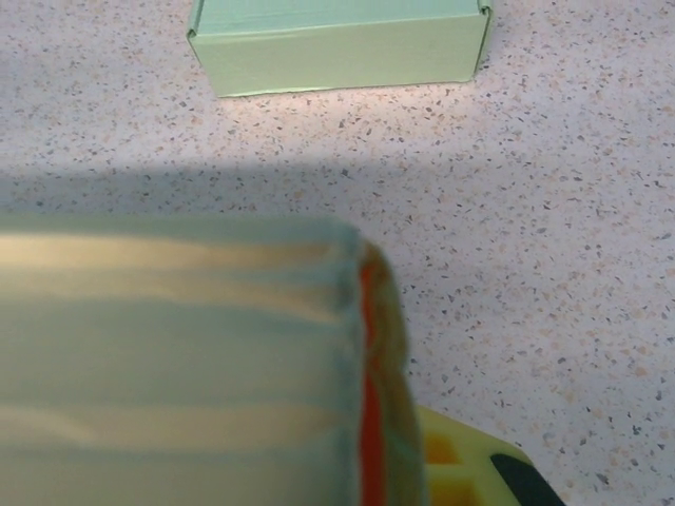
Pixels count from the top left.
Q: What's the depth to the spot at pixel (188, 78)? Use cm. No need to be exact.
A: Estimated at 25cm.
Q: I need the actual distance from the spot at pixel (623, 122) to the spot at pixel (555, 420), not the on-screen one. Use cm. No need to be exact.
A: approx 15cm
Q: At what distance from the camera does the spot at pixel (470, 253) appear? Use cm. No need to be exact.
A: The spot at pixel (470, 253) sits about 19cm away.
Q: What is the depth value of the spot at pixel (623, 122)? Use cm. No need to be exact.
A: Around 21cm.
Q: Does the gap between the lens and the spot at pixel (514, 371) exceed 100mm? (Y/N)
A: Y
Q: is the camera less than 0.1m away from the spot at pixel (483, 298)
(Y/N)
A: N
